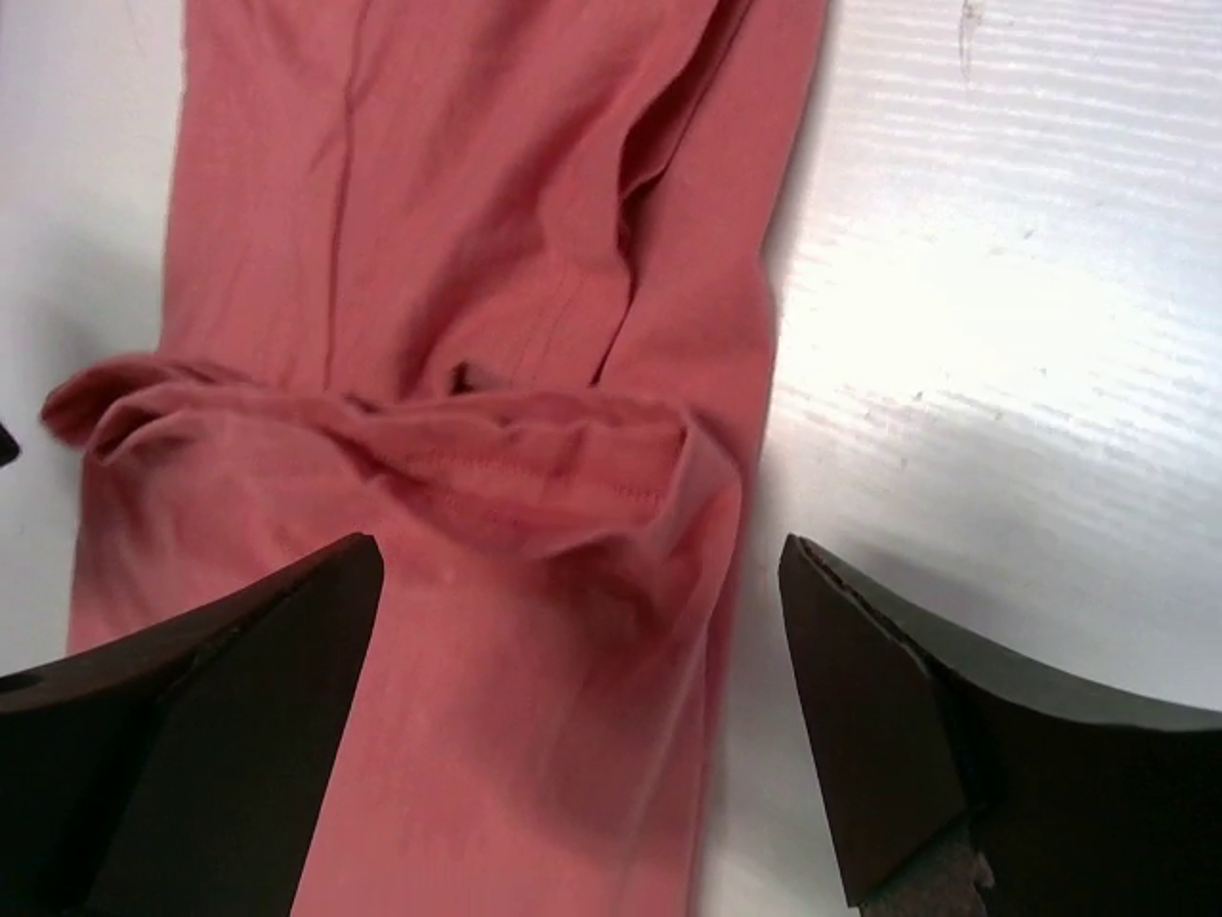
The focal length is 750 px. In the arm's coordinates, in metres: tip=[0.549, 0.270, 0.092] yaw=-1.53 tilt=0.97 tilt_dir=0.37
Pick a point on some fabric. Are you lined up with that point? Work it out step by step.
Fabric: at (468, 333)
Where the gripper would land, going straight down: (661, 537)
Gap right in the image ~ -0.061 m
Gap up in the image ~ 0.057 m
Image right, in the arm's axes = (cos(yaw), sin(yaw)) = (cos(-1.53), sin(-1.53)) = (0.041, -0.999)
Image up, in the arm's axes = (-sin(yaw), cos(yaw)) = (0.999, 0.041)
Move = gap right * image right + gap up * image up = -0.061 * (0.041, -0.999) + 0.057 * (0.999, 0.041) = (0.054, 0.063) m
New position = tip + move = (0.549, 0.270) + (0.054, 0.063) = (0.603, 0.333) m
Length of the move = sqrt(0.054**2 + 0.063**2) = 0.083 m
Lined up (within 0.02 m)? 0.083 >= 0.02, so no
